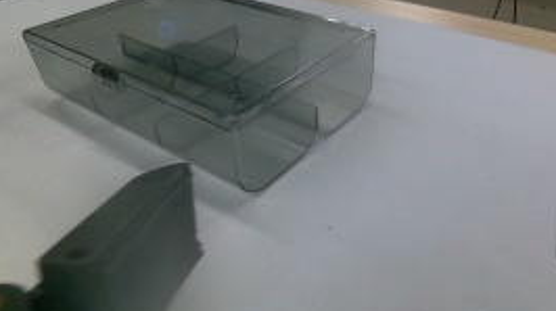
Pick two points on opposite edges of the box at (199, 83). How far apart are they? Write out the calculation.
Actual size ~ 19.9 cm
Opposite edges: (27, 43), (347, 118)
Size in pixels = sqrt((347 - 27)**2 + (118 - 43)**2) = 329 px
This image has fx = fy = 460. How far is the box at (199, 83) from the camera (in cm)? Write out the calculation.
Depth = focal length * actual size / size in pixels = 460 * 19.9 / 329 = 27.8 cm
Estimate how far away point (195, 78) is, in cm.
30.3
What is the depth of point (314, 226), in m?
0.208
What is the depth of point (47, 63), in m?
0.275
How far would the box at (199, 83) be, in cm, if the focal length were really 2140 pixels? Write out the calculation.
Depth = focal length * actual size / size in pixels = 2140 * 19.9 / 329 = 129.4 cm
